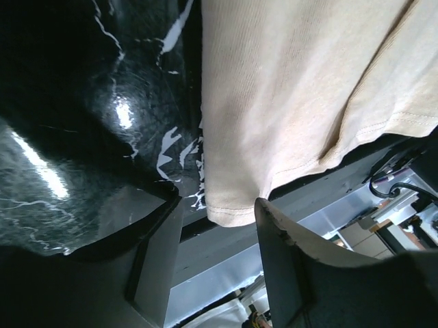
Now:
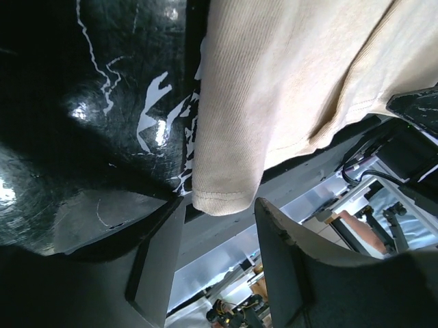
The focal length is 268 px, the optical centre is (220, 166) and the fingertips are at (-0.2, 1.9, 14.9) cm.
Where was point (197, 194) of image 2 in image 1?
[210, 209]
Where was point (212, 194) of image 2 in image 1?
[222, 209]
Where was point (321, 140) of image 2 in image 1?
[329, 161]
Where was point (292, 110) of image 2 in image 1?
[293, 140]
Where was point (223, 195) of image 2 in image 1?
[231, 211]
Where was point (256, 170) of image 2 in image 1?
[259, 191]
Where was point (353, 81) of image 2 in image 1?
[353, 112]
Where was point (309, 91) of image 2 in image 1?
[308, 124]
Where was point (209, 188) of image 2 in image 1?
[219, 204]
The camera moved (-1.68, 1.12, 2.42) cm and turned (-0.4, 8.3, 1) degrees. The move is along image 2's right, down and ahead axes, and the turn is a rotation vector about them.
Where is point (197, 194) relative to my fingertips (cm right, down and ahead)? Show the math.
Same point in image 1: (210, 209)
Lens distortion: small
With the camera's turn undone = (210, 209) rotated by (0.4, -8.3, -1) degrees = (171, 208)
Disparity in x = 171 − 197 = -26 px
Pixels from centre = 171 − 220 = -49 px
Depth = (focal length × move right − pixels from centre × move ahead) / disparity = (268 × (-1.68) − (-49) × 2.42) / (-26) = (-450.24 − (-118.58)) / (-26) = -331.66 / (-26) = 12.8 cm
Right of the camera = (x − centre x) × depth / focal length = (197 − 220) × 12.8 / 268 = -1.1 cm
Down from the camera = (y − centre y) × depth / focal length = (194 − 166) × 12.8 / 268 = 1.3 cm
From the fingertips = (right, down, depth) − fingertips = (-1.1, 1.3, 12.8) − (-0.2, 1.9, 14.9) = (-0.9, -0.6, -2.1) cm
Between the fingers? no
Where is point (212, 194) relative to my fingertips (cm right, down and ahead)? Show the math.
Same point in image 1: (222, 209)
Lens distortion: small
With the camera's turn undone = (222, 209) rotated by (0.4, -8.3, -1) degrees = (184, 208)
Disparity in x = 184 − 212 = -28 px
Pixels from centre = 184 − 220 = -36 px
Depth = (focal length × move right − pixels from centre × move ahead) / disparity = (268 × (-1.68) − (-36) × 2.42) / (-28) = (-450.24 − (-87.12)) / (-28) = -363.12 / (-28) = 13.0 cm
Right of the camera = (x − centre x) × depth / focal length = (212 − 220) × 13.0 / 268 = -0.4 cm
Down from the camera = (y − centre y) × depth / focal length = (194 − 166) × 13.0 / 268 = 1.4 cm
From the fingertips = (right, down, depth) − fingertips = (-0.4, 1.4, 13.0) − (-0.2, 1.9, 14.9) = (-0.2, -0.5, -1.9) cm
Between the fingers? no
